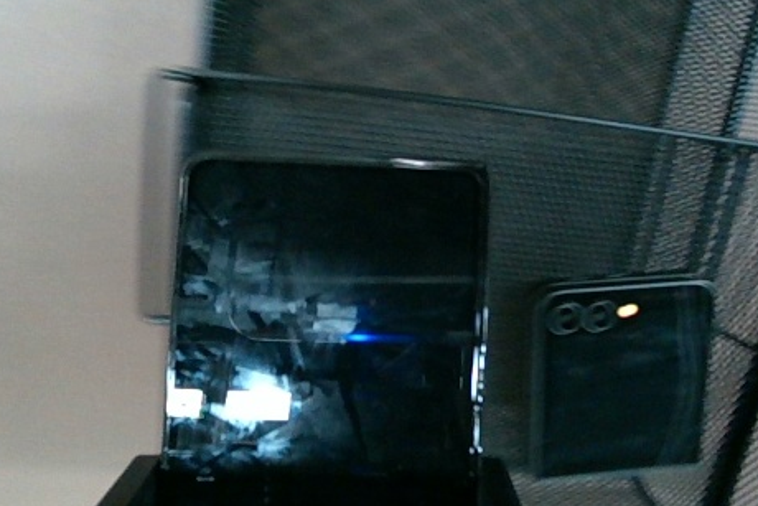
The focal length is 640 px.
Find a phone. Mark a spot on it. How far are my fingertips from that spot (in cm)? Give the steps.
Where the fingertips would meet: pixel (323, 483), depth ≈ 16.4 cm
Phone: pixel (618, 343), depth ≈ 24.9 cm
Forward = object depth - fingertip depth = 24.9 - 16.4 = 8.5 cm
Right of the fingertips ≈ 11.0 cm
Down from the fingertips ≈ -2.4 cm
Straight-line distance = √(forward² + right² + down²) = √(8.5² + 11.0² + (-2.4)²) = 14.1 cm
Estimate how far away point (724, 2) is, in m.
0.33
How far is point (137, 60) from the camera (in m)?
0.33
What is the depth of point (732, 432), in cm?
28.3
